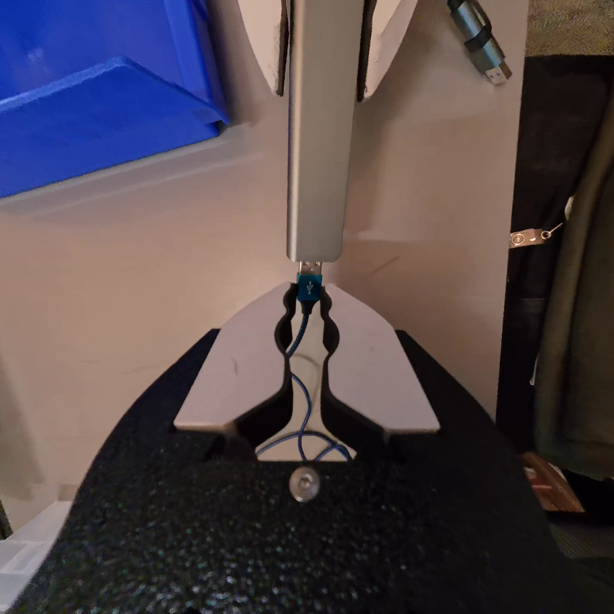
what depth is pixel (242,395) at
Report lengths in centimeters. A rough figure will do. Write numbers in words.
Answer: seven centimetres
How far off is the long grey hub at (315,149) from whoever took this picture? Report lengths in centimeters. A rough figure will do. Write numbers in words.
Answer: twelve centimetres
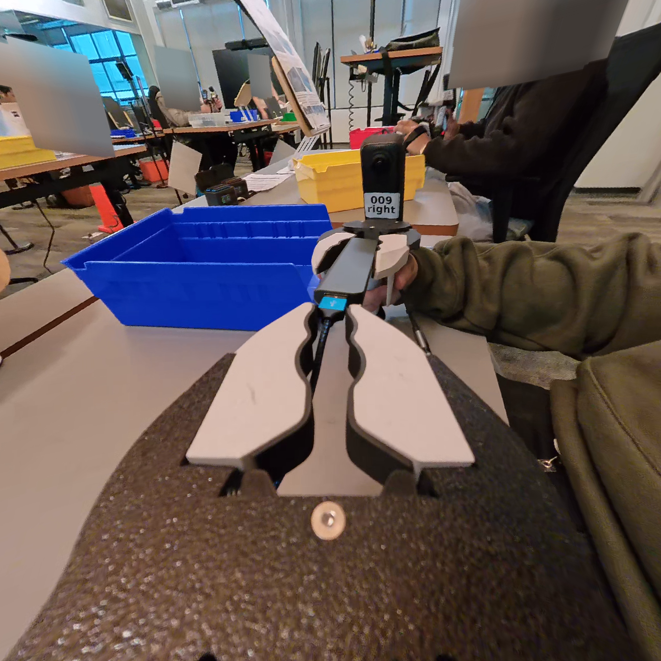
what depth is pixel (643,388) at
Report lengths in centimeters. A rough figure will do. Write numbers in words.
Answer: twenty centimetres
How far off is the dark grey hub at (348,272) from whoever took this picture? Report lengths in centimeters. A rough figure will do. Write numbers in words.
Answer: eighteen centimetres
